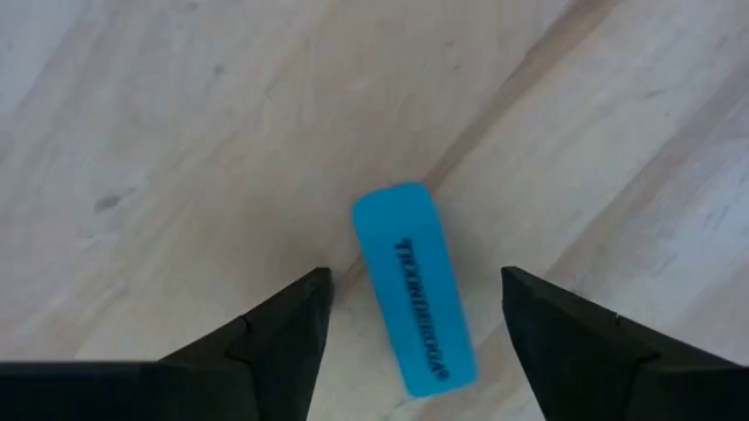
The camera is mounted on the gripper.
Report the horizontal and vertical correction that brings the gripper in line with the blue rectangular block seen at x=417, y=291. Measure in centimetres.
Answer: right: 0.1, then down: 0.4
